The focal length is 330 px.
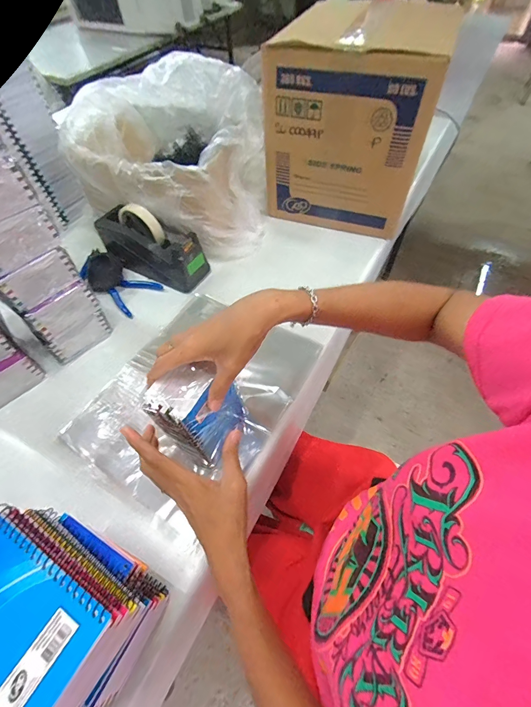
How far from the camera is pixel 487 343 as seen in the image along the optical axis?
0.919 feet

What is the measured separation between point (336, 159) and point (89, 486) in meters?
0.638

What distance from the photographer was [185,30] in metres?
1.780

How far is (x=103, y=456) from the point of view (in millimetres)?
425

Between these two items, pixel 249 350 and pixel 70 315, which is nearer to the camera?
pixel 249 350

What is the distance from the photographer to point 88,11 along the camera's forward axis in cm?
170.3

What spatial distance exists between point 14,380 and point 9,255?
0.187 m

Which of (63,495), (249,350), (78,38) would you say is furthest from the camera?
(78,38)

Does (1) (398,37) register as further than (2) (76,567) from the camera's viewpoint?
Yes

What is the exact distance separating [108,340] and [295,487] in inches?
16.76

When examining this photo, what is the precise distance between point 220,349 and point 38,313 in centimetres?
30.1

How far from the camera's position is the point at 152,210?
22.77 inches

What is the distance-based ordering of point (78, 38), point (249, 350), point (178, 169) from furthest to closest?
point (78, 38) → point (178, 169) → point (249, 350)

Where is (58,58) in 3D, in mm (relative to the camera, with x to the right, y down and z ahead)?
(-1089, -1555, 1754)

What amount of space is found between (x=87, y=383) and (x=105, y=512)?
0.203m

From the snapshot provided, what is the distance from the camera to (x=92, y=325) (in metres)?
0.532

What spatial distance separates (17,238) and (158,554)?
41.1 centimetres

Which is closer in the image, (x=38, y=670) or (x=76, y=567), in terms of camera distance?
(x=38, y=670)

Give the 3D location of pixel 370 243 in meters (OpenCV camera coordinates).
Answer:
(0.215, -0.227, 0.684)

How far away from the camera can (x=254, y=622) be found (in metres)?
0.299

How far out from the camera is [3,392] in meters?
0.480

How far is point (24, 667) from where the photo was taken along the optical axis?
0.201 metres

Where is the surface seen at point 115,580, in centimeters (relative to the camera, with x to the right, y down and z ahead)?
(-11.9, 18.1, 26.4)
